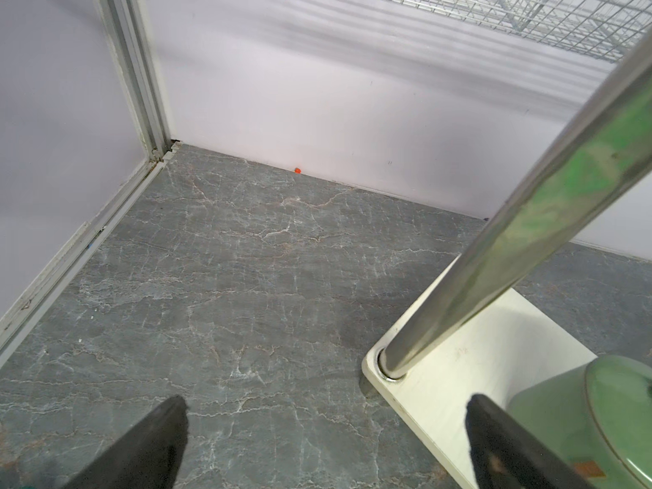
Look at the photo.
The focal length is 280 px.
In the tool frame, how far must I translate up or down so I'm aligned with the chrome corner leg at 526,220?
up by 0.045 m
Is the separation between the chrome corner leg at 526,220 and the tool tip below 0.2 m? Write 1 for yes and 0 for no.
1
